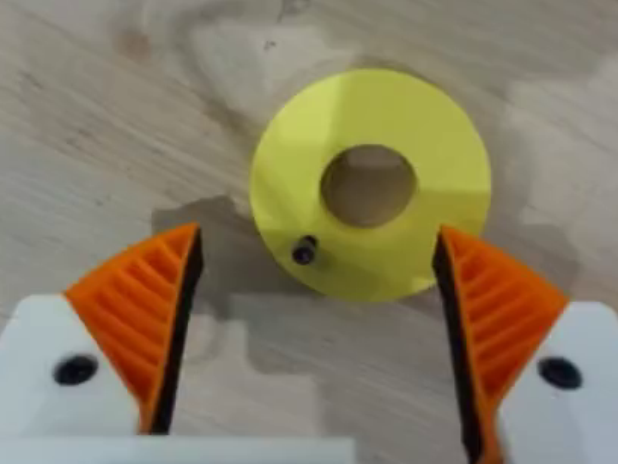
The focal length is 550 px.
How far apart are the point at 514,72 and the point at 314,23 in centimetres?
7.9

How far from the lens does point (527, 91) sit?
0.705ft

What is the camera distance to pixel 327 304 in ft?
0.80

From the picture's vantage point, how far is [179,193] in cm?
23.0

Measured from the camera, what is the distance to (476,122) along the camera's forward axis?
0.717 feet

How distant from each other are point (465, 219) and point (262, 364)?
11.1 cm

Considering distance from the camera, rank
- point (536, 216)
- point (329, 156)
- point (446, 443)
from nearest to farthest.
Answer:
point (329, 156) < point (536, 216) < point (446, 443)

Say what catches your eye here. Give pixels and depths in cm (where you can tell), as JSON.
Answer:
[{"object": "small dark screw", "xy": [305, 250], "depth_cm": 21.4}, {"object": "yellow ring disc", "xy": [418, 131]}]

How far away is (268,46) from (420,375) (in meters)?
0.16

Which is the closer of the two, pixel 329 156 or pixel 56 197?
pixel 329 156

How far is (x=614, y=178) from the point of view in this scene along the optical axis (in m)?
0.22

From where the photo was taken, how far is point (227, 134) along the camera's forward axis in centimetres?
22.2

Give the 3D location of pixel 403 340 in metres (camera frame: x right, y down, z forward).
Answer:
(0.042, 0.048, 0.246)

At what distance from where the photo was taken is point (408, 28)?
209mm

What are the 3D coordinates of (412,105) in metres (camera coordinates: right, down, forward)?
(0.038, -0.046, 0.201)

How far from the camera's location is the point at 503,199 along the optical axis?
0.23 metres

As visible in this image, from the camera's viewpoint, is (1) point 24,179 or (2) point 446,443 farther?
(2) point 446,443

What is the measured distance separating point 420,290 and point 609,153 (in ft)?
0.30
